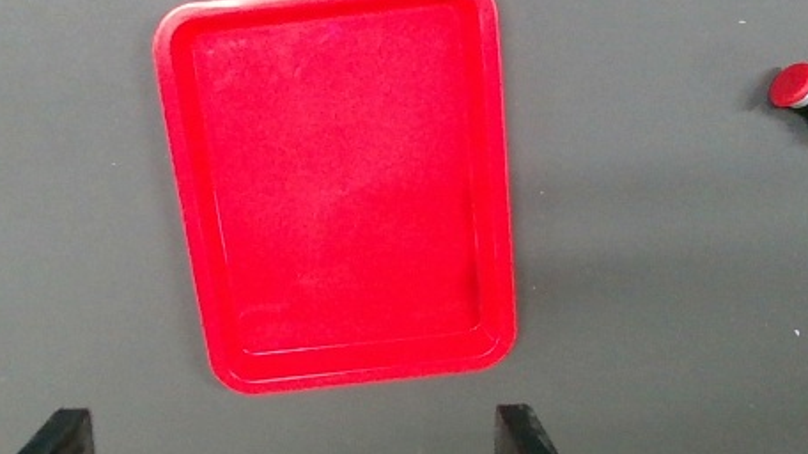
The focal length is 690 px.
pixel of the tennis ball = No tennis ball in view.
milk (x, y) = Milk not found.
